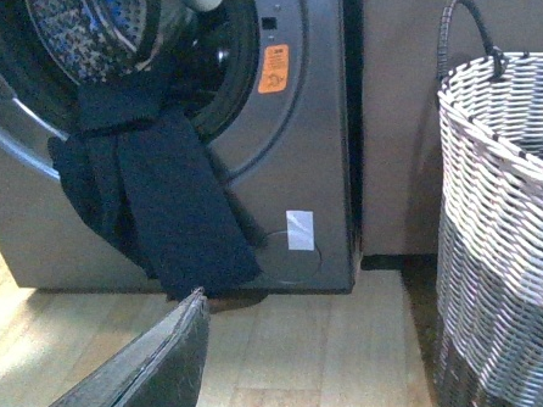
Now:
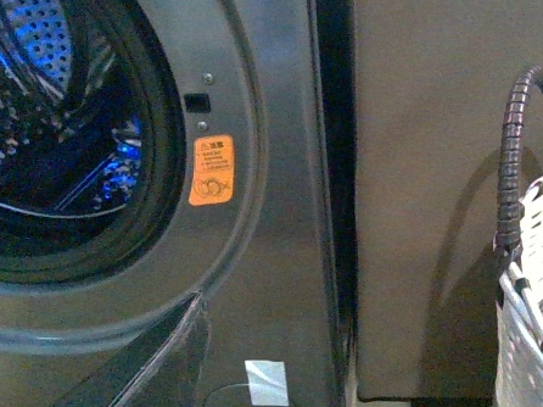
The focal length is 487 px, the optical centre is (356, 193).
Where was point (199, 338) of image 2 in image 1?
on the gripper
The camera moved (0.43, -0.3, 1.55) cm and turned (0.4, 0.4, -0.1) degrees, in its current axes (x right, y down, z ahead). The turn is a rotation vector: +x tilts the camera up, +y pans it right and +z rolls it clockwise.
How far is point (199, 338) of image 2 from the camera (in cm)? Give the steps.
Same point in image 1: it moves with the camera, so can't triangulate
Depth by eye ≈ 9.8 cm
